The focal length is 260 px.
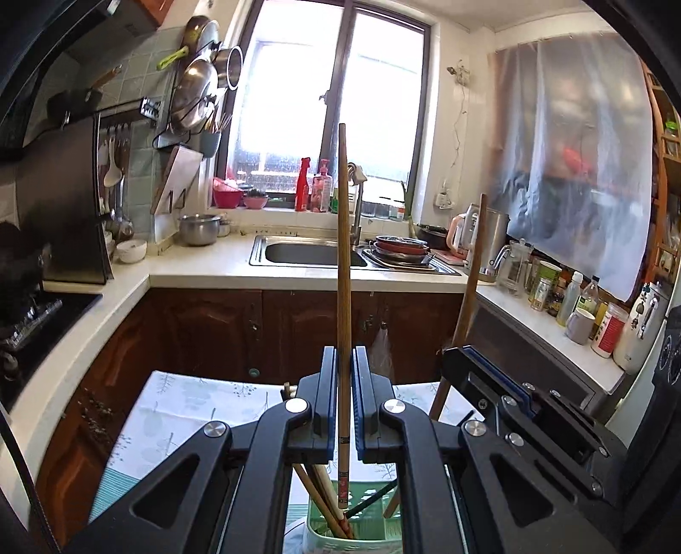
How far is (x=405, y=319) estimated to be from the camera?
0.86 metres

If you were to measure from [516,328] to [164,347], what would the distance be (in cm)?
109.1

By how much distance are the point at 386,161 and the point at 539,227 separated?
840 mm

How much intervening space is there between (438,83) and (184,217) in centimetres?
141.0

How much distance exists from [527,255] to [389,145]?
2.955ft

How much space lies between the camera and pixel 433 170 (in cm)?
119.7

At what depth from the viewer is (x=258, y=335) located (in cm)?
74.4

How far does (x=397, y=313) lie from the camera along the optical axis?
0.85 meters

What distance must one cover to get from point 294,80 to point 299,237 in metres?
0.85

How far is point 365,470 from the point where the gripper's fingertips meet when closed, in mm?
297

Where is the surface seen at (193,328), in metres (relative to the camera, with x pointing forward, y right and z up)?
(0.690, -0.431, -0.116)

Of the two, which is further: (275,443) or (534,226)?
(534,226)

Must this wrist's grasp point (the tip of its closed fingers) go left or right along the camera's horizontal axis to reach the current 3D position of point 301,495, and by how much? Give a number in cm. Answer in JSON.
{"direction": "left", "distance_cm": 4.8}

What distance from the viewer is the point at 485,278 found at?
927 mm

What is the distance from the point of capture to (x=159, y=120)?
0.56 metres

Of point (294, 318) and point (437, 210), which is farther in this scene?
point (437, 210)

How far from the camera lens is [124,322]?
18.62 inches

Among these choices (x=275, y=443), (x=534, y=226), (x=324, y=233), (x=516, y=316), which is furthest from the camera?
(x=324, y=233)

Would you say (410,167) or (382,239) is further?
(410,167)

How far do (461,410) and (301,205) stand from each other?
108.0 cm

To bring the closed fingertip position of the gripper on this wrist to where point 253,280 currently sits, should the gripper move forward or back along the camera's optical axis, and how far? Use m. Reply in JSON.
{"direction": "forward", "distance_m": 0.552}

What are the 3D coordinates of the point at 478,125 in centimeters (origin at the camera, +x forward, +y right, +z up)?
(109.5, 77.8, 90.8)

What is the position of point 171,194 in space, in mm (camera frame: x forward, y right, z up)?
(723, -573, 327)

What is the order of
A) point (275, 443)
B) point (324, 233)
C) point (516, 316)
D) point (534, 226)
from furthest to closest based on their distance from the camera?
point (324, 233) > point (534, 226) > point (516, 316) > point (275, 443)

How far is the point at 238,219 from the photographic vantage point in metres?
1.11

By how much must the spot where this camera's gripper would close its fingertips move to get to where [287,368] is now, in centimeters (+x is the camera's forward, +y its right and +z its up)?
(69.1, -16.5, -22.4)

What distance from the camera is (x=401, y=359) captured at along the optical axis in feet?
3.04
